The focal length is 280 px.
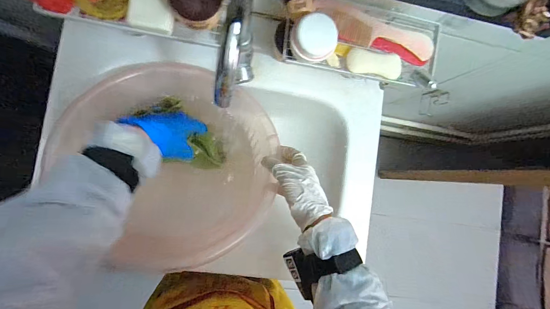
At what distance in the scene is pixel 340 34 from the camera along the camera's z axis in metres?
0.451

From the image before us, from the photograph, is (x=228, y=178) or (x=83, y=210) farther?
(x=228, y=178)

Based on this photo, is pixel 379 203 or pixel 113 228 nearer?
pixel 113 228

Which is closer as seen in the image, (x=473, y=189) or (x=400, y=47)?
(x=400, y=47)

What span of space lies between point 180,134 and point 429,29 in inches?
19.02

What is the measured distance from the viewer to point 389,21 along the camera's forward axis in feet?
1.588

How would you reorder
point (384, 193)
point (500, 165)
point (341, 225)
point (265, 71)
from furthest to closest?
1. point (500, 165)
2. point (384, 193)
3. point (265, 71)
4. point (341, 225)

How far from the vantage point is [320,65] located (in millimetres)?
460

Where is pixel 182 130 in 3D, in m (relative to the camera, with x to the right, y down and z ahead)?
(-0.178, -0.047, 0.545)

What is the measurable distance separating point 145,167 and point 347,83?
1.358 feet

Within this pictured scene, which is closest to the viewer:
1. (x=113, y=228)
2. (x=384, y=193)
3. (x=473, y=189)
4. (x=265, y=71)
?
(x=113, y=228)

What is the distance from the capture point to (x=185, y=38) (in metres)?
0.420

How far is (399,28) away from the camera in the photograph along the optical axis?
49.1 centimetres

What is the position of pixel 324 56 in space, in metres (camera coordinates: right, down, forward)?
(0.073, -0.145, 0.420)

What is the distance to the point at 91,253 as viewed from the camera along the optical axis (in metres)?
0.265

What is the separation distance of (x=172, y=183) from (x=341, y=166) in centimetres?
33.4

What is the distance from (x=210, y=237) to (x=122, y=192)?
0.909 ft

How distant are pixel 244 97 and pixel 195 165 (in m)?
0.165

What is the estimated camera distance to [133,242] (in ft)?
1.564

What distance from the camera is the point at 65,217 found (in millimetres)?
250

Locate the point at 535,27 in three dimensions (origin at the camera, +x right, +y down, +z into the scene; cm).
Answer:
(21.7, -10.6, 23.6)

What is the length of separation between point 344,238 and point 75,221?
294 mm

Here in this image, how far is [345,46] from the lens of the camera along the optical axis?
18.02 inches
